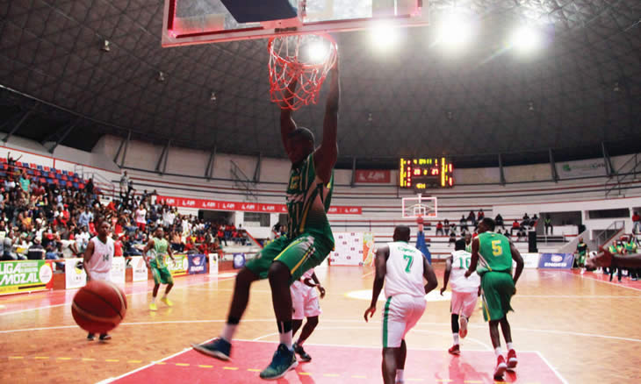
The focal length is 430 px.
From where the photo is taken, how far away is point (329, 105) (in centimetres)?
336

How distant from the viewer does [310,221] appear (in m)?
3.34

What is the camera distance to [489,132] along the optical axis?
35.8 meters

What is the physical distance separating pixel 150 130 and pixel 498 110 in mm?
26242

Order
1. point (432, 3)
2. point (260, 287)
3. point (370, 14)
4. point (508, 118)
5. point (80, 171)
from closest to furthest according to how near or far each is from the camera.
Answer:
point (370, 14), point (260, 287), point (432, 3), point (80, 171), point (508, 118)

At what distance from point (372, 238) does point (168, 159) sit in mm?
17465

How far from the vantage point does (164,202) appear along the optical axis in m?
27.6

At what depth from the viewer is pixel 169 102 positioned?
29188mm

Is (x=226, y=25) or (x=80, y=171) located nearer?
(x=226, y=25)

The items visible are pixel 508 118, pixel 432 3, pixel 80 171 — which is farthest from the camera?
pixel 508 118

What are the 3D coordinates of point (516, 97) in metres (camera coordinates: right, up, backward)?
(14.49, 6.97, -31.64)

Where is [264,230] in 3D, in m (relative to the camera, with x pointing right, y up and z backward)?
(-4.61, -3.16, -35.44)

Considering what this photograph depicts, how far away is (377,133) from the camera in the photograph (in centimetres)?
3672

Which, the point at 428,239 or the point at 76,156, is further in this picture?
the point at 428,239

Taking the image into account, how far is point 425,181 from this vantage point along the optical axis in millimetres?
36500

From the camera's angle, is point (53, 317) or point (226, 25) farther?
point (53, 317)

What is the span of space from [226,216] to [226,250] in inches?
295

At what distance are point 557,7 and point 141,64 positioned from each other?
22836 mm

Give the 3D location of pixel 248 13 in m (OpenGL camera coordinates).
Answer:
(-0.88, 2.16, -5.18)

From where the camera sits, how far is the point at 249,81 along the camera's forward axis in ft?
96.1

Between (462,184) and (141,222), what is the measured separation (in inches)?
1131

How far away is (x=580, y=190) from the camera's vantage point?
35.8 metres

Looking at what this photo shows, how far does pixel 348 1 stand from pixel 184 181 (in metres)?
30.8
